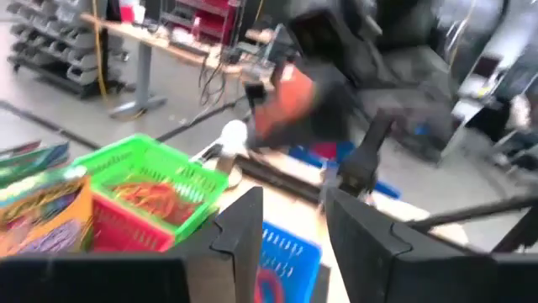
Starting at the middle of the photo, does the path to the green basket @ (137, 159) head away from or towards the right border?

away from

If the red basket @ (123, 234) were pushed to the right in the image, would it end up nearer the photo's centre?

yes

